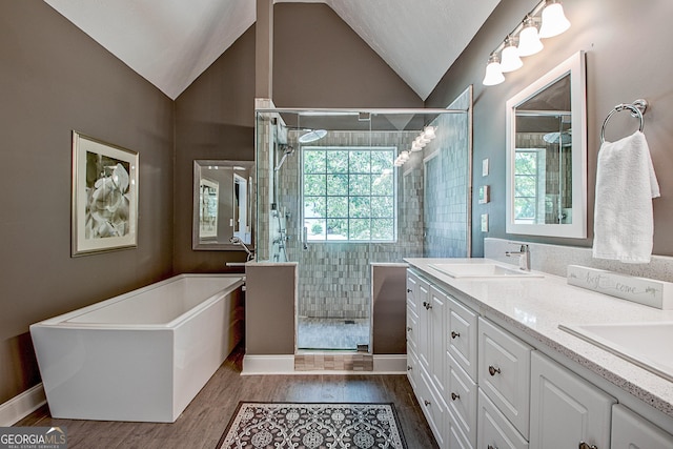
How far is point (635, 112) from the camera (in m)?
1.095
